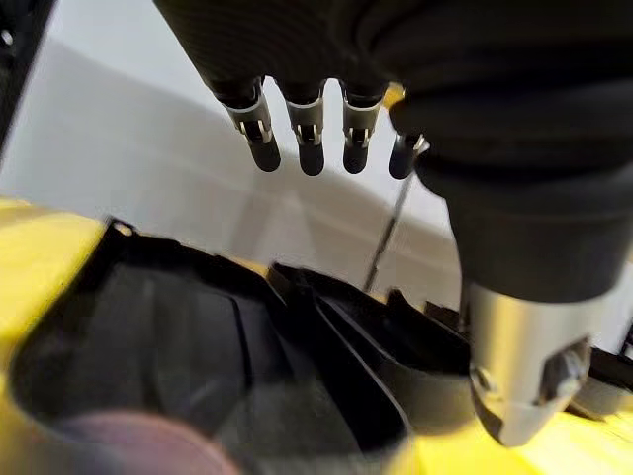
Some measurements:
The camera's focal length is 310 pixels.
the surface at (173, 427) distance from lens (metres):
0.15
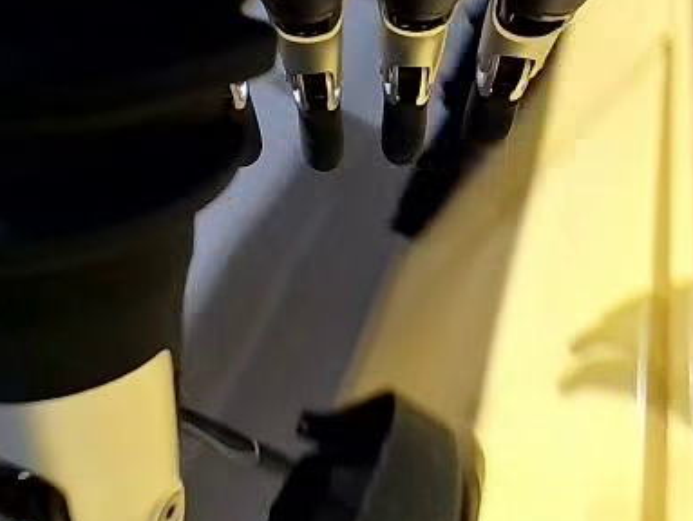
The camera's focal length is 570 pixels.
the surface at (545, 304) distance from lens (metres):
0.23
